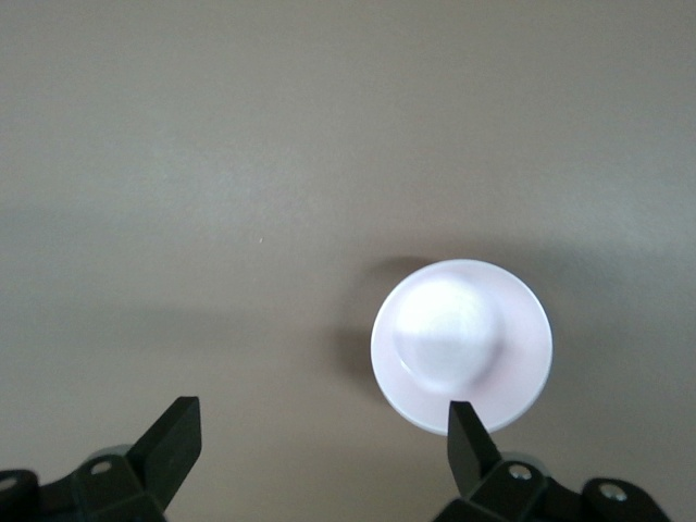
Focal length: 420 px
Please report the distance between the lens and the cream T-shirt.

I can't answer that: there isn't a cream T-shirt in the photo.

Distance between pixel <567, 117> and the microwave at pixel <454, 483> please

I can't tell, because I don't see any microwave.

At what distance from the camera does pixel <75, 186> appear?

approx. 0.326m

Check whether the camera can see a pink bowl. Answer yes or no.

yes

